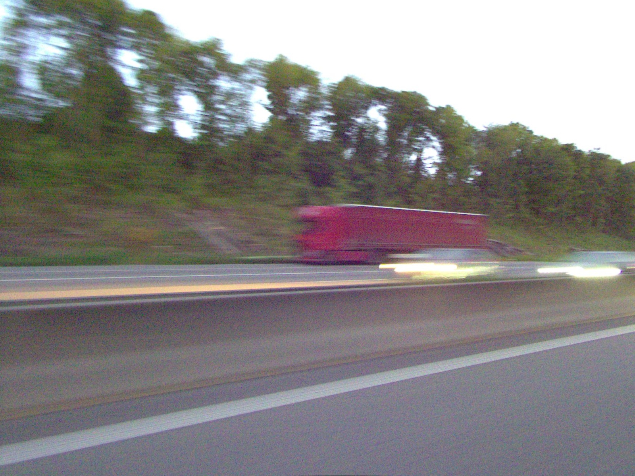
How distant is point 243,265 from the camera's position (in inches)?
953

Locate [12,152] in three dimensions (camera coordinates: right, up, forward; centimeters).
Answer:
(-2980, 803, 4063)

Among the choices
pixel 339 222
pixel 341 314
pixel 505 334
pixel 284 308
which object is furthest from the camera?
pixel 339 222

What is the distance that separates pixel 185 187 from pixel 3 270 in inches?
1254

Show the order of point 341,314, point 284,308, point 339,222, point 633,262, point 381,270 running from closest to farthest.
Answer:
point 284,308, point 341,314, point 633,262, point 381,270, point 339,222

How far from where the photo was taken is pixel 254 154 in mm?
65462

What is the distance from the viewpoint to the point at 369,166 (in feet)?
223

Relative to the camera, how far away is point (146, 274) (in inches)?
700

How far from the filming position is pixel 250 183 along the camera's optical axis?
57.2 m

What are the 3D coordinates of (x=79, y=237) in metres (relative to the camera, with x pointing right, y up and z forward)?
(-19.68, 0.08, 33.94)

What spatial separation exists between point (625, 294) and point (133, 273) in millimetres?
18198

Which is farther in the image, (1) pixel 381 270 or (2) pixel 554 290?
(1) pixel 381 270

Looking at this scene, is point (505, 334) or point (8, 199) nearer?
point (505, 334)

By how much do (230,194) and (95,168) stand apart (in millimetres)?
15690

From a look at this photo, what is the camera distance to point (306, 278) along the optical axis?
56.7ft

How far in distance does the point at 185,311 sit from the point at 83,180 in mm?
43285

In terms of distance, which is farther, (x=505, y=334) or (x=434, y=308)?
(x=505, y=334)

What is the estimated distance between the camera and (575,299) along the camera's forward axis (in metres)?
7.21

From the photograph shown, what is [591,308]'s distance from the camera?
7.31 m

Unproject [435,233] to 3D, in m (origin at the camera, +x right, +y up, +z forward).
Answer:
(9.28, 0.32, 30.03)

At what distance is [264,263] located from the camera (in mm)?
25897

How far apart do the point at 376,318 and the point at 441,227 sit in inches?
1055

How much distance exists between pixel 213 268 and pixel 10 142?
35.9 metres
